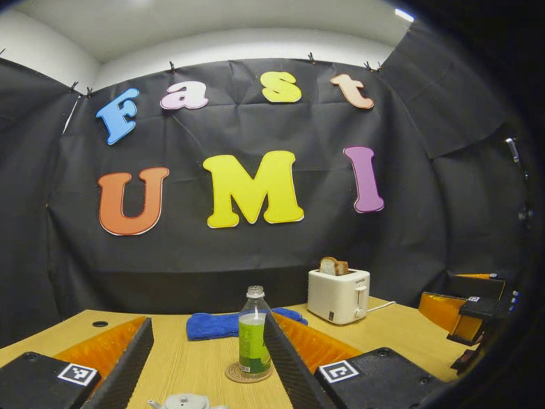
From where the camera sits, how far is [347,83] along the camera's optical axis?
0.955 m

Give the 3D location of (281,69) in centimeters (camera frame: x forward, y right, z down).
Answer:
(102.7, 11.9, -84.1)

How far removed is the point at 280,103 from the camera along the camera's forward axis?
0.947 meters

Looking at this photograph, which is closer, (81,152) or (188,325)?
(188,325)

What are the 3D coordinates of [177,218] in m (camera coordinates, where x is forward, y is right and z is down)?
(0.754, -0.342, 0.055)

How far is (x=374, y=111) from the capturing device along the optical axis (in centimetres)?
91.2

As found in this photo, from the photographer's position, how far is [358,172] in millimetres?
845

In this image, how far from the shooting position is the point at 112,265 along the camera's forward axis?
0.639m

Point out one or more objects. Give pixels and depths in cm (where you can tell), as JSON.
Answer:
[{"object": "round coaster", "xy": [239, 375], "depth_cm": 30.0}, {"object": "blue cloth", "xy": [212, 324], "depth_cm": 52.9}, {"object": "white toaster", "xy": [337, 295], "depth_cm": 54.3}, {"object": "wooden table", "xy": [193, 368], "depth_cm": 31.0}, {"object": "water bottle", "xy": [254, 335]}]

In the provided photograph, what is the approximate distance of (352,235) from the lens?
2.645ft

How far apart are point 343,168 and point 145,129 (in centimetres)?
88.8

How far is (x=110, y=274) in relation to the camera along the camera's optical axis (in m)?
0.627

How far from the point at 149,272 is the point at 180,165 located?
0.493 meters

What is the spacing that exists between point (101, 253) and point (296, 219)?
757mm

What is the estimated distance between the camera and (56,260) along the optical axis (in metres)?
0.562

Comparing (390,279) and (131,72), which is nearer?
(390,279)

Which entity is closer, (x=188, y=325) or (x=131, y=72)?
(x=188, y=325)

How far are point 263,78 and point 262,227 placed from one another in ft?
2.824
